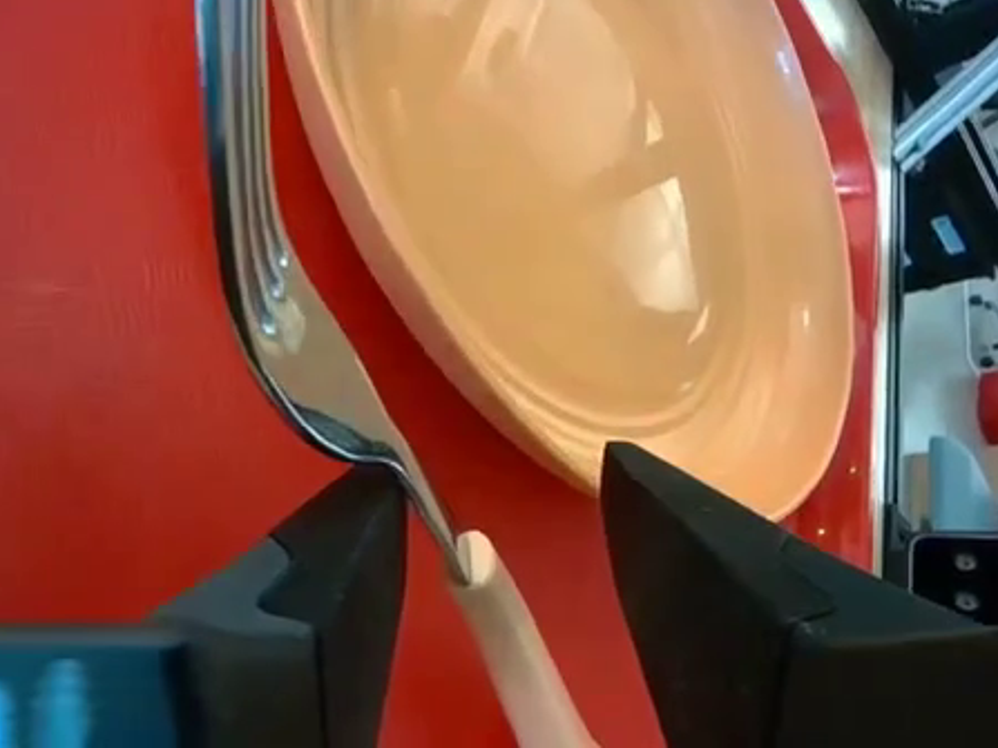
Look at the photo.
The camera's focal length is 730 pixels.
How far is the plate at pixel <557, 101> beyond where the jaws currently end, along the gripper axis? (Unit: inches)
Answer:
5.8 in
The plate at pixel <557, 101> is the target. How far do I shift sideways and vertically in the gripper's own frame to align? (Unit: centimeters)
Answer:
2.4 cm right, then 5.2 cm up
